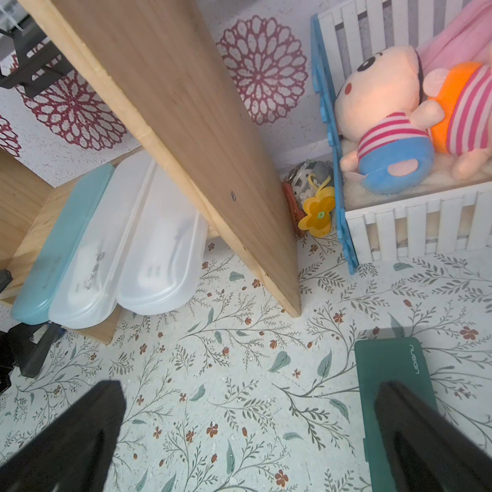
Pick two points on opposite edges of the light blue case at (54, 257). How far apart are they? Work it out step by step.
True span ≈ 21.2 cm
Endpoints: (25, 323), (93, 170)
Span in the image = √((93 - 25)² + (323 - 170)²) = 167 px
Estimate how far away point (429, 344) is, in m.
0.309
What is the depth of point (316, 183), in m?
0.421
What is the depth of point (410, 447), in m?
0.082
